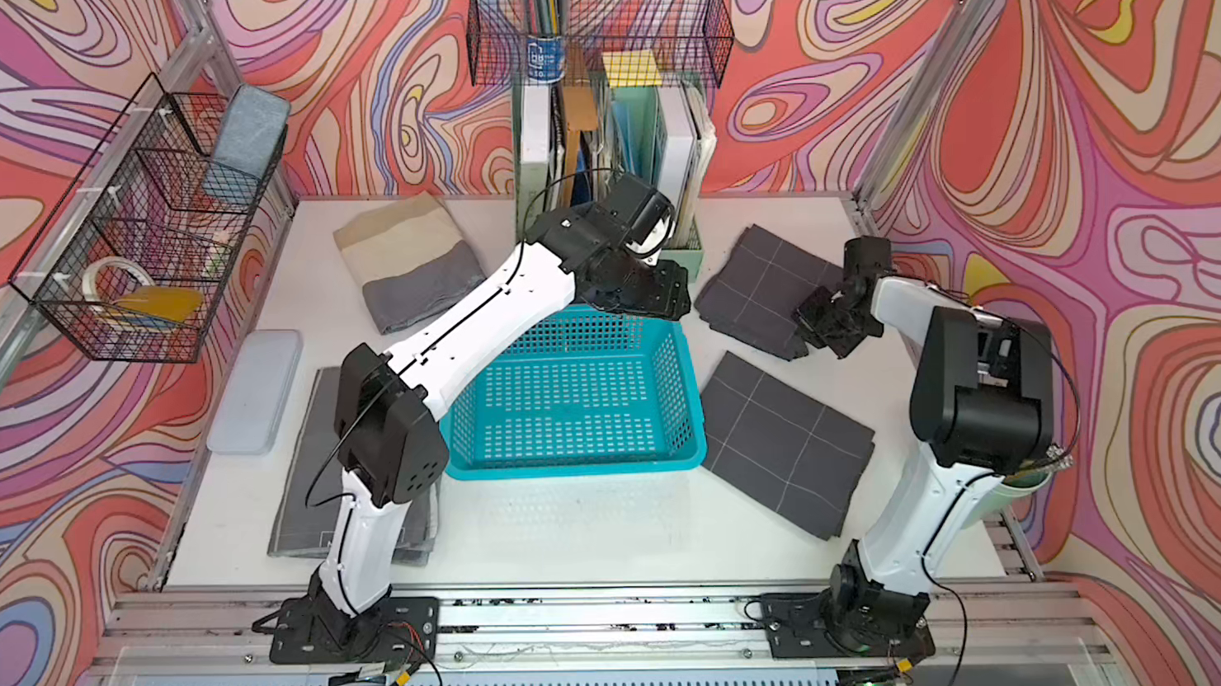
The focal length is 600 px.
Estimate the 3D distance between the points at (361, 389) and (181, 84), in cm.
64.7
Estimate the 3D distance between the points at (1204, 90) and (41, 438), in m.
1.287
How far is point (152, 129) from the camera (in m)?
0.795
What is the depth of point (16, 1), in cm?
63.3
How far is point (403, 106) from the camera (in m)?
1.106
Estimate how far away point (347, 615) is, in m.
0.626
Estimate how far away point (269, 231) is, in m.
1.218
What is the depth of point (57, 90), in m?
0.680
